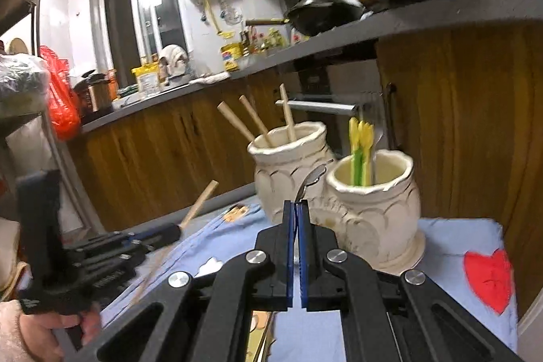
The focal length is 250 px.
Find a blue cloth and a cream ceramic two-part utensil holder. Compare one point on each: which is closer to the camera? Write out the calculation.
Blue cloth: pixel (303, 338), depth ≈ 17.6 cm
Cream ceramic two-part utensil holder: pixel (283, 167), depth ≈ 22.5 cm
Depths: 17.6 < 22.5
Closer: blue cloth
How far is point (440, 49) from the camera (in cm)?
32.5
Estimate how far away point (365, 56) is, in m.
0.552
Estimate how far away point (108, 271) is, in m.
0.119
